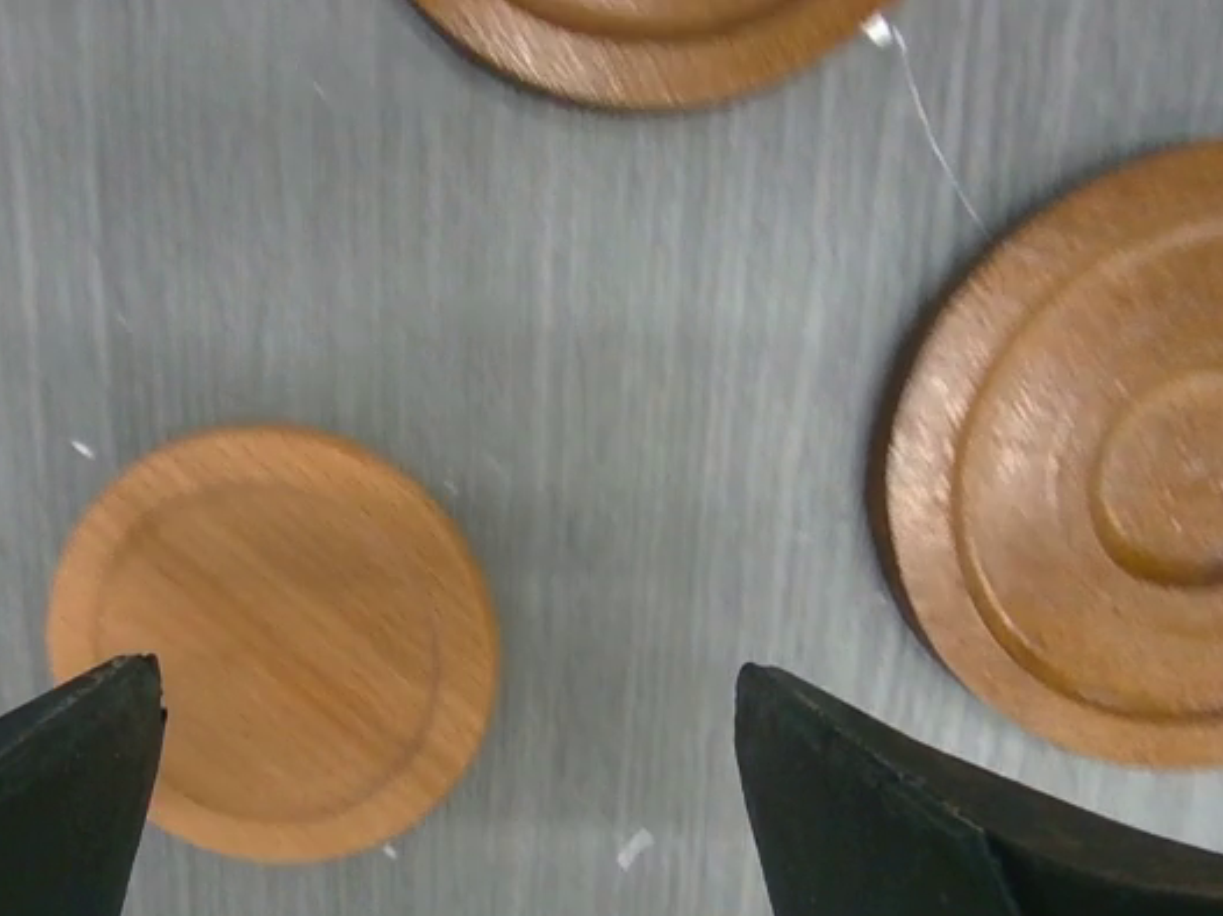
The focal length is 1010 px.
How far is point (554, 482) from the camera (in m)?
0.192
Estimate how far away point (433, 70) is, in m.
0.177
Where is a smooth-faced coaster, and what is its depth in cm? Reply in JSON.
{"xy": [631, 54], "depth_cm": 16.4}
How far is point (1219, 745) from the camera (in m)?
0.181
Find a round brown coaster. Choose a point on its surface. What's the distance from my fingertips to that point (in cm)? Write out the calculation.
Where the fingertips would meet: pixel (445, 682), depth: about 14.9 cm
Round brown coaster: pixel (1170, 440), depth: about 17.5 cm
Forward = object depth - fingertip depth = 17.5 - 14.9 = 2.6 cm
Right of the fingertips: about 12.7 cm
Down from the fingertips: about -3.9 cm
Distance = sqrt(forward^2 + right^2 + down^2) = sqrt(2.6^2 + 12.7^2 + (-3.9)^2) = 13.5 cm
